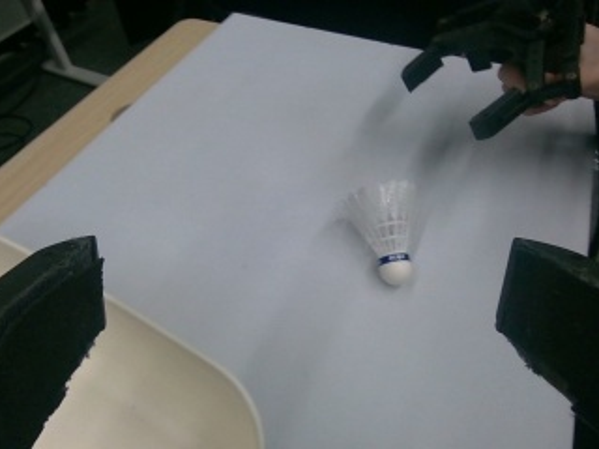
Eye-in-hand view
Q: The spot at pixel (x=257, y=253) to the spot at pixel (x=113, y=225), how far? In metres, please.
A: I get 0.146 metres.
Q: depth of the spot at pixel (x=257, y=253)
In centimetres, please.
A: Close to 36.0 centimetres.
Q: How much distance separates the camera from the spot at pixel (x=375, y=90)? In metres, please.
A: I'd estimate 0.501 metres.
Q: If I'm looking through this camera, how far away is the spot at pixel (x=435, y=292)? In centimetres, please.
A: About 33.8 centimetres from the camera.
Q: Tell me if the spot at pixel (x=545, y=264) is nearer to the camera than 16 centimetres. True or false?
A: true
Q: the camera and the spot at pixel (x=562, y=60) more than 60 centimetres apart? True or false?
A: false
